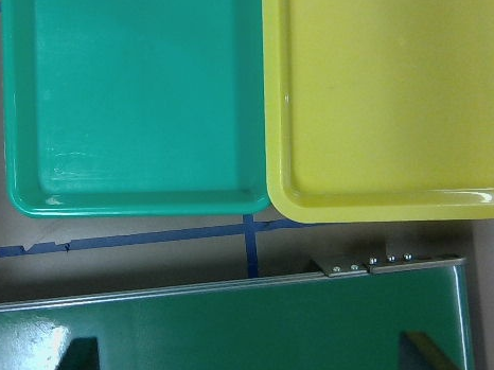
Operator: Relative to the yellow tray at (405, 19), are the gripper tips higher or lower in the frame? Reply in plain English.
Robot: In the frame, the gripper tips appear lower than the yellow tray at (405, 19).
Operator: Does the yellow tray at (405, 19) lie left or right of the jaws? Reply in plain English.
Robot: The yellow tray at (405, 19) is positioned to the gripper's right.
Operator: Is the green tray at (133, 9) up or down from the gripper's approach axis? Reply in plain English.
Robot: For pointing at the green tray at (133, 9), the required vertical shift in gripper coordinates is up.
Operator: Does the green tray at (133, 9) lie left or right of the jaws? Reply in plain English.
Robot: The green tray at (133, 9) is positioned to the gripper's left.
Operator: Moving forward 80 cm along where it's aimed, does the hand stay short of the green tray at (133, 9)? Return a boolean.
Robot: false
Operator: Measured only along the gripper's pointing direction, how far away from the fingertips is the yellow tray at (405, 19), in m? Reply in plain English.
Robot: Along the tool axis, the yellow tray at (405, 19) sits beyond the tool tip by 0.322 m.
